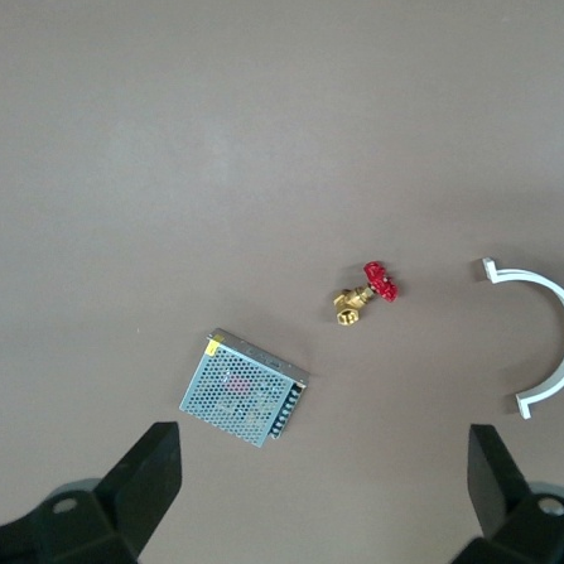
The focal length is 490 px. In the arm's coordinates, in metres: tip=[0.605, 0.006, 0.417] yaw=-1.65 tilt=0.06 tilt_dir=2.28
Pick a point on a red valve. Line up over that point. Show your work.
Red valve: pixel (380, 280)
Spot straight below the gripper: (362, 271)
Offset right in the picture ~ 0.021 m
Offset up in the picture ~ -0.004 m
Picture right, in the arm's axes = (cos(yaw), sin(yaw)) = (cos(-1.65), sin(-1.65)) = (-0.079, -0.997)
Picture up, in the arm's axes = (-sin(yaw), cos(yaw)) = (0.997, -0.079)
Move = offset right * picture right + offset up * picture up = 0.021 * (-0.079, -0.997) + (-0.004) * (0.997, -0.079) = (-0.006, -0.021) m
New position = tip + move = (0.605, 0.006) + (-0.006, -0.021) = (0.599, -0.015) m
Length of the move = sqrt((-0.006)**2 + (-0.021)**2) = 0.022 m
Lined up to begin with (within 0.02 m)? 0.022 >= 0.02, so no
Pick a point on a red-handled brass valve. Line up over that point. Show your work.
Red-handled brass valve: pixel (348, 302)
Spot straight below the gripper: (362, 271)
Offset right in the picture ~ -0.016 m
Offset up in the picture ~ -0.031 m
Picture right, in the arm's axes = (cos(yaw), sin(yaw)) = (cos(-1.65), sin(-1.65)) = (-0.079, -0.997)
Picture up, in the arm's axes = (-sin(yaw), cos(yaw)) = (0.997, -0.079)
Move = offset right * picture right + offset up * picture up = -0.016 * (-0.079, -0.997) + (-0.031) * (0.997, -0.079) = (-0.030, 0.018) m
New position = tip + move = (0.605, 0.006) + (-0.030, 0.018) = (0.575, 0.024) m
Length of the move = sqrt((-0.030)**2 + 0.018**2) = 0.035 m
Lined up to begin with (within 0.02 m)? 0.035 >= 0.02, so no
